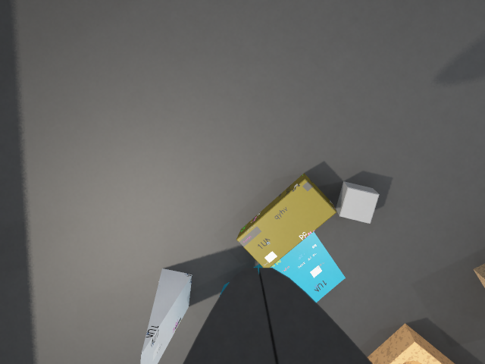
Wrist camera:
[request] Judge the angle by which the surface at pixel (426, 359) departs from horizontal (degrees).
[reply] 0 degrees.
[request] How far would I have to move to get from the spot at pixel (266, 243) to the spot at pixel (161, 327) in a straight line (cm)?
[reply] 12.6 centimeters.
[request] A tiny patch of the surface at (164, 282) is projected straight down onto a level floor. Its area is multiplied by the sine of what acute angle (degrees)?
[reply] 0 degrees.
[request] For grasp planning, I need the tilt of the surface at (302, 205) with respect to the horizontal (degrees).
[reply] 0 degrees.
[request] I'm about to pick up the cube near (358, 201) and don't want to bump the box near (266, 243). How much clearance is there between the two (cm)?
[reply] 0.4 centimeters.
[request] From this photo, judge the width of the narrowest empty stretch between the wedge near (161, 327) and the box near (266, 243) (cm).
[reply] 8.3 centimeters.
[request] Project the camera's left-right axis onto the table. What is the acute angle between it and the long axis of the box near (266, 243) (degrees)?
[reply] 44 degrees.
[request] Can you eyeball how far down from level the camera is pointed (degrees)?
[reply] 76 degrees.
